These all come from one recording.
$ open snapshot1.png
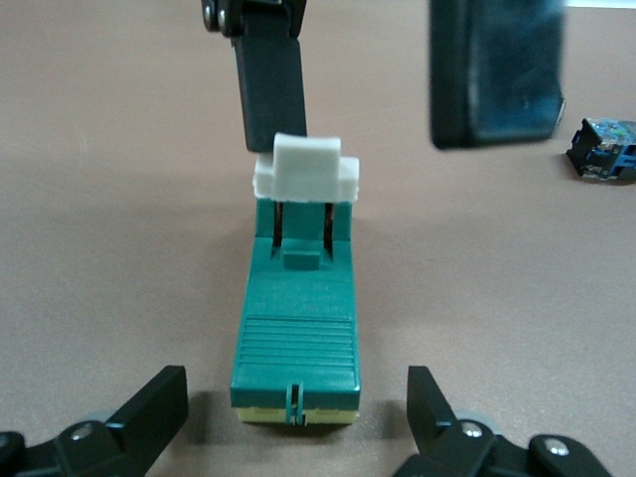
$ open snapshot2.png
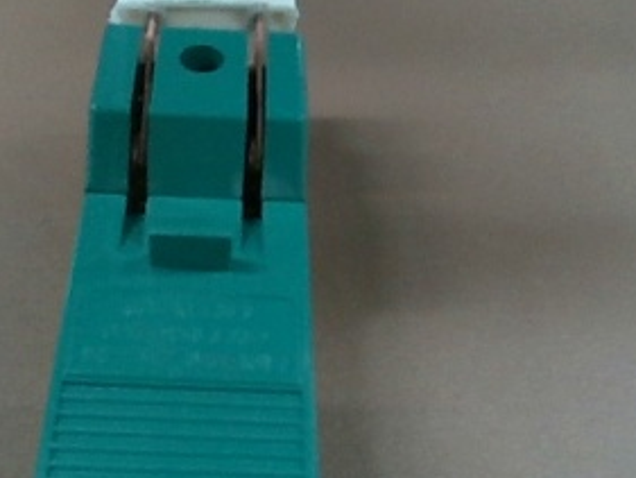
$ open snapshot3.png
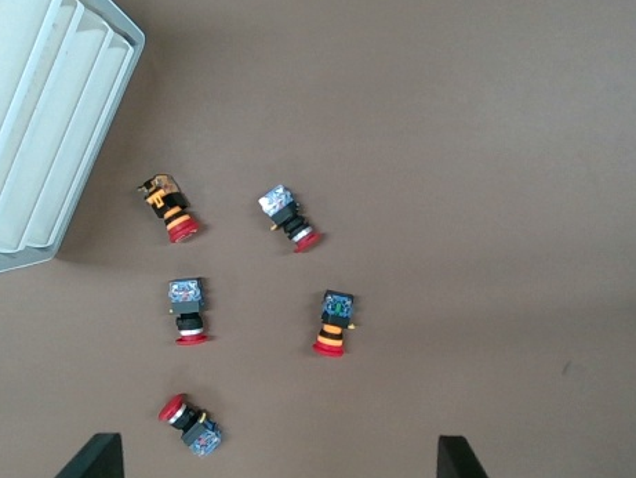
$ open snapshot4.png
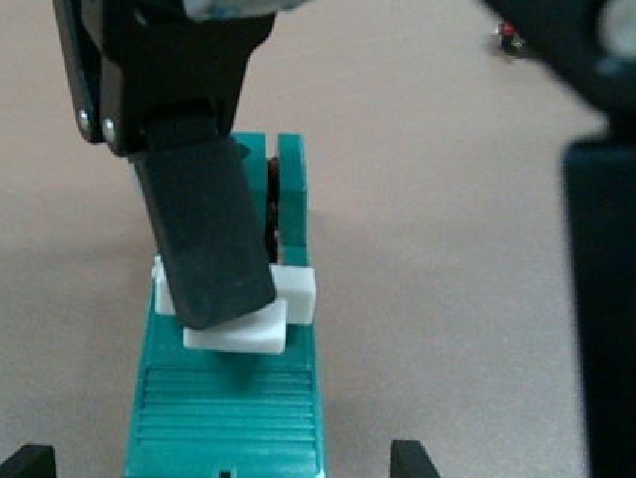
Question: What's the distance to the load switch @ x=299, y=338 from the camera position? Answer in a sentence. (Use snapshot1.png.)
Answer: As far as I can tell, the load switch @ x=299, y=338 is 13.8 cm from the camera.

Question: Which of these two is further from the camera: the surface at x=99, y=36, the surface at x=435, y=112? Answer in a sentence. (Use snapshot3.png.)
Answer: Between the surface at x=435, y=112 and the surface at x=99, y=36, the one that lies farther from the camera is the surface at x=435, y=112.

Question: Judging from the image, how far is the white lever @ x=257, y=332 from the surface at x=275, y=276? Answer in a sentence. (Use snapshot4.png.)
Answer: The white lever @ x=257, y=332 and the surface at x=275, y=276 are 1.8 cm apart.

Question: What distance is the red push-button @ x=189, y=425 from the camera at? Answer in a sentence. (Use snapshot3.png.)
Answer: The distance between the lens and the red push-button @ x=189, y=425 is 63.9 cm.

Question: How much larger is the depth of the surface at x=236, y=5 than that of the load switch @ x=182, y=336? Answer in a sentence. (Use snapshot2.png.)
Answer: Along the optical axis, the surface at x=236, y=5 is offset behind the load switch @ x=182, y=336 by 3.4 cm.

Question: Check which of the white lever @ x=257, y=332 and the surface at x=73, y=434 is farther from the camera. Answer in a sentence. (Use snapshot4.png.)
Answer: Out of the white lever @ x=257, y=332 and the surface at x=73, y=434, the one further from the camera is the surface at x=73, y=434.

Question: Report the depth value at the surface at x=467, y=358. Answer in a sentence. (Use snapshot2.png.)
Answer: The distance between the lens and the surface at x=467, y=358 is 19.2 cm.

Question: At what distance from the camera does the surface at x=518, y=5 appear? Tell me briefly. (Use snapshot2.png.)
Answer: The surface at x=518, y=5 sits 28.4 cm from the camera.

